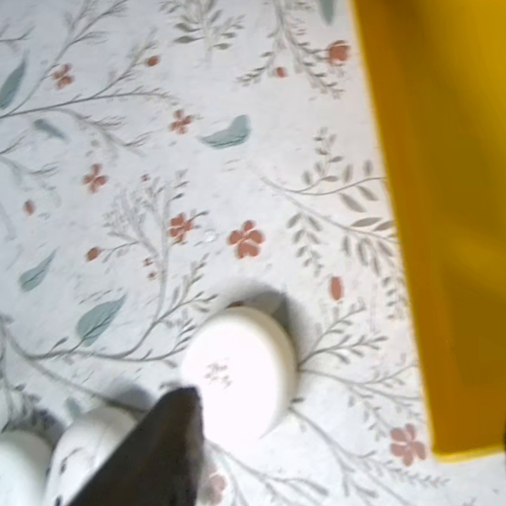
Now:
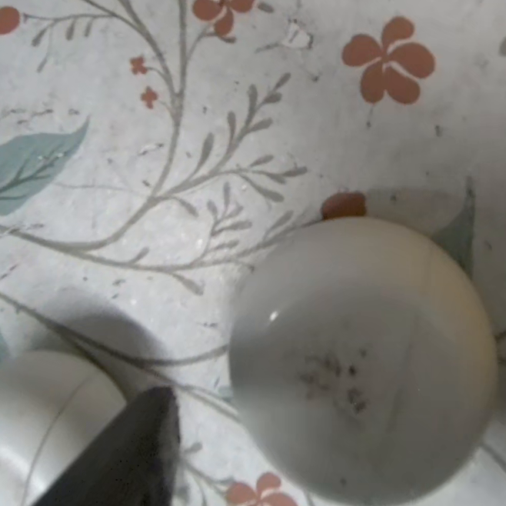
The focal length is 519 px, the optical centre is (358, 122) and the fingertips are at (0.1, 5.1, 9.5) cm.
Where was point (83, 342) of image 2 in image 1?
[121, 405]
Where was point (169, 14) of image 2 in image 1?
[159, 237]
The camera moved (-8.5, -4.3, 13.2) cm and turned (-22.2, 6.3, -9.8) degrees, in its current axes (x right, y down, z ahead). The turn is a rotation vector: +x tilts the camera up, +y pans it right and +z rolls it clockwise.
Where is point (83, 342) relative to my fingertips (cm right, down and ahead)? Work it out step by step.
In image 1: (121, 405)
Lens distortion: small, but non-square pixels can throw off triangulation
Depth ≈ 11.9 cm
Right of the camera ≈ -6.3 cm
Down from the camera ≈ 4.7 cm
Offset = (right, down, depth) − fingertips = (-6.3, 4.7, 11.9) − (0.1, 5.1, 9.5) = (-6.4, -0.4, 2.4) cm
Is that point where the fingertips would close? no
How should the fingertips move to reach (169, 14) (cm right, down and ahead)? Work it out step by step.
In image 1: (159, 237)
Lens distortion: small
With the camera's turn undone = (159, 237) rotated by (22.2, -6.3, 9.8) degrees = (89, -8)
Shift in x = 89 − 169 = -80 px
Pixels from centre = 89 − 358 = -269 px
Depth = (focal length × move right − pixels from centre × move ahead) ÷ shift = (519 × (-8.5) − (-269) × 13.2) ÷ (-80) = (-4411.5 − (-3550.8)) ÷ (-80) = -860.7 ÷ (-80) = 10.8 cm
Right of the camera ≈ -3.9 cm
Down from the camera ≈ -2.1 cm
Offset = (right, down, depth) − fingertips = (-3.9, -2.1, 10.8) − (0.1, 5.1, 9.5) = (-4.0, -7.2, 1.3) cm
Is that point where the fingertips would close? no
